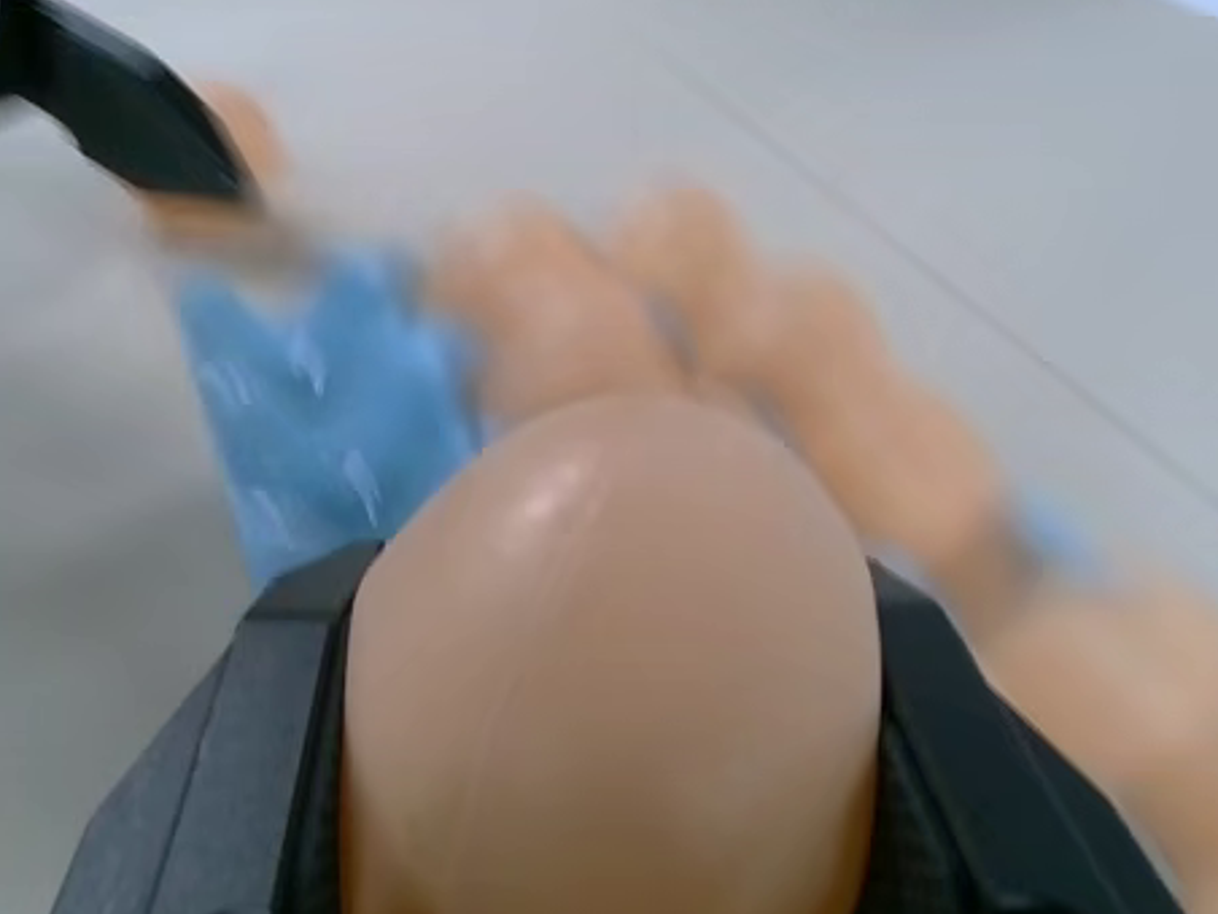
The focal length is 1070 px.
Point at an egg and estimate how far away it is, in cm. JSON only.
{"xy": [607, 785], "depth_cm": 6.0}
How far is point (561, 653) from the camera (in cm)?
6.1
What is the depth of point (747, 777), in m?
0.062
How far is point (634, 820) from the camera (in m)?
0.061
